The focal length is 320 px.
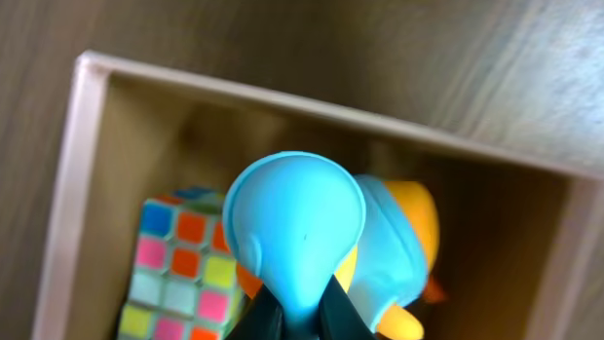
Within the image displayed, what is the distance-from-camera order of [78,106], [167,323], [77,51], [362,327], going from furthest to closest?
[77,51] > [167,323] > [78,106] > [362,327]

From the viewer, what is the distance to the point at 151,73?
122 mm

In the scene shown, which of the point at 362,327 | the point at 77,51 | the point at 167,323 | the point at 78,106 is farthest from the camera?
the point at 77,51

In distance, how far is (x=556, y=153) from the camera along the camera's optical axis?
0.639 ft

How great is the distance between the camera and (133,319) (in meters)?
0.169

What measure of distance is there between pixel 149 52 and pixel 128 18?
0.092 feet

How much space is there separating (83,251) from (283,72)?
5.90 inches

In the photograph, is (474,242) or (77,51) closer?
(474,242)

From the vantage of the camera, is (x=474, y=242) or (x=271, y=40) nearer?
(x=474, y=242)

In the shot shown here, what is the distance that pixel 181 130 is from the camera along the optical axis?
205 mm

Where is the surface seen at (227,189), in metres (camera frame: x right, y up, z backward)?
(-0.051, -0.013, -0.216)

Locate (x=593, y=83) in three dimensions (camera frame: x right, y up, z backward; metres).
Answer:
(0.178, 0.053, -0.190)

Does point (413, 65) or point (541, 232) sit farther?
point (413, 65)

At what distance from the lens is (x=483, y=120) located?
0.652 feet

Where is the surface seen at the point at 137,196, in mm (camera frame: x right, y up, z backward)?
(-87, -14, -168)

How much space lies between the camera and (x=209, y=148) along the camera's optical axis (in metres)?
0.216

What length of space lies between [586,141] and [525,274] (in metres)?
0.125

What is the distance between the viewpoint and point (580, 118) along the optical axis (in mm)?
192

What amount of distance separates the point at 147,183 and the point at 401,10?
0.612 feet

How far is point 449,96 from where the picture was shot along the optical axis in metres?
0.200

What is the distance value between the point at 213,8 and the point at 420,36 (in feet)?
0.452

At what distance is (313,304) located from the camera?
0.076 metres

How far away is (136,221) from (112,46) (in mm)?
134
